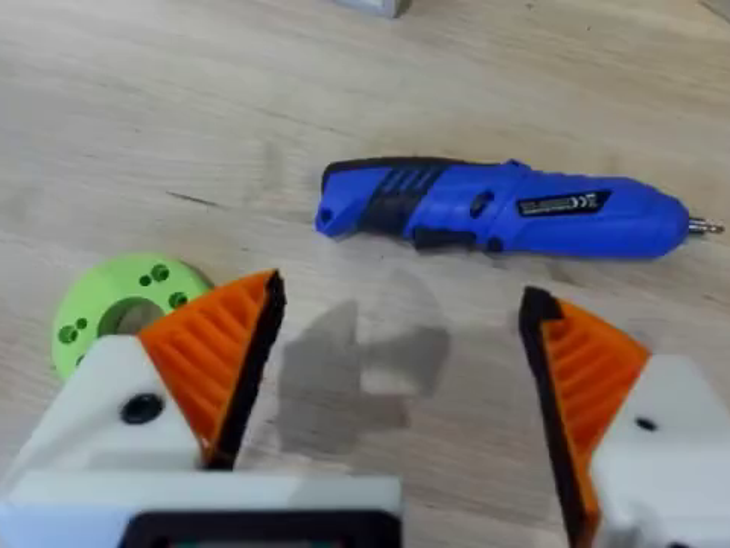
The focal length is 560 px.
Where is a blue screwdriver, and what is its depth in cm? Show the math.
Location: (498, 206)
Edge pixels: (319, 198), (690, 216)
Apparent size = sqrt((690 - 319)**2 + (216 - 198)**2) = 371 px
Real size ~ 19.8 cm
Distance from the camera = focal length * real size / apparent size = 560 * 19.8 / 371 = 29.9 cm
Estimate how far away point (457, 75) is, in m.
0.355
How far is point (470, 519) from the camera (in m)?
0.302
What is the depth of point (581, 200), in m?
0.291
